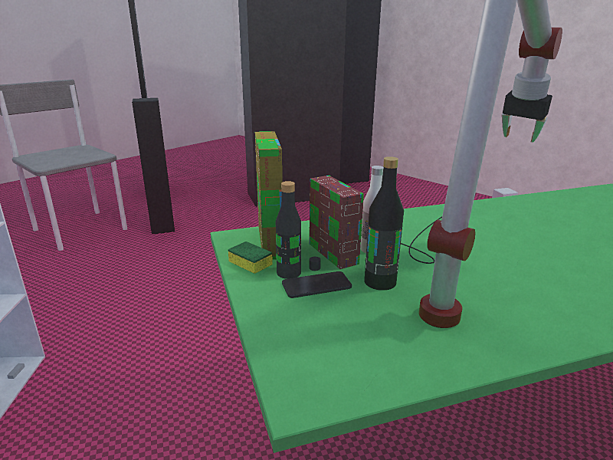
Looking at point <578, 389> and the phone @ <316, 284>, what sits nearer the lens is the phone @ <316, 284>.
Looking at the bottle @ <385, 231> and point <303, 232>, what sits nearer the lens is the bottle @ <385, 231>.
Looking at point <530, 225> and point <345, 284>, what sits nearer the lens is point <345, 284>.
Looking through the camera, the sponge @ <250, 257> is about 110.3cm away.
